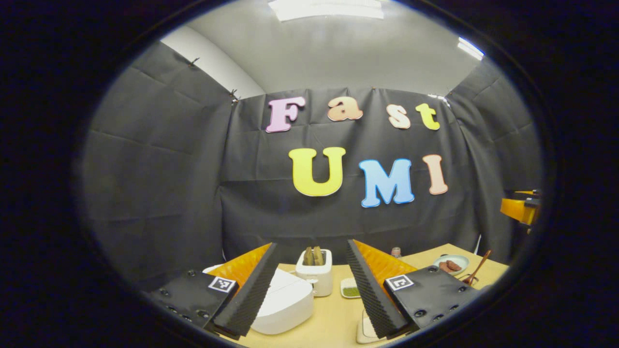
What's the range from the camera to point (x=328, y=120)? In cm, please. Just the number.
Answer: 91.3
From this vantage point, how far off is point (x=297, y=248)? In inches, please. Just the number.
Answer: 30.4
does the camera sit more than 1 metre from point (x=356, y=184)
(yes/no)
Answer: no
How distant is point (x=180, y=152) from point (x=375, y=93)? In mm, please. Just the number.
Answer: 1348
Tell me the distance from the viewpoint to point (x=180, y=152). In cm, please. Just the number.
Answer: 59.7
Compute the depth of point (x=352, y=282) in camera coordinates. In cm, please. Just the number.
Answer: 40.9
